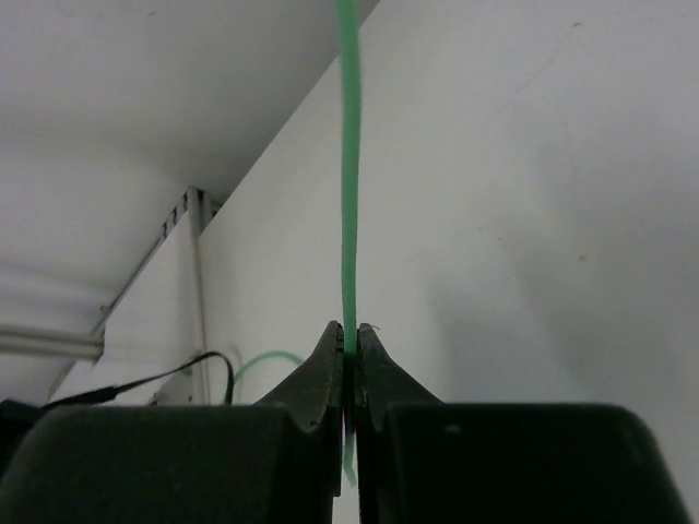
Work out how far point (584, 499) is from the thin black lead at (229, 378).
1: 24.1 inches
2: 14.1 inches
2
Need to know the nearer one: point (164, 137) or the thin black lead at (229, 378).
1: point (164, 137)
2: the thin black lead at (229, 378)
2
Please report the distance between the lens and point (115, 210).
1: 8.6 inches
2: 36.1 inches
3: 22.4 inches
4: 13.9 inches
3
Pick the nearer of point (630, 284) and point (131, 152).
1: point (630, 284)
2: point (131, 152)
1
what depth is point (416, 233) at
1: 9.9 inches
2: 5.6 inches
1
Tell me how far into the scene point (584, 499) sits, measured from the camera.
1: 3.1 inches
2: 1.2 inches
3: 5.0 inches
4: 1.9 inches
2
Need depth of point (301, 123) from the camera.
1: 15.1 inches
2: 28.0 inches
1
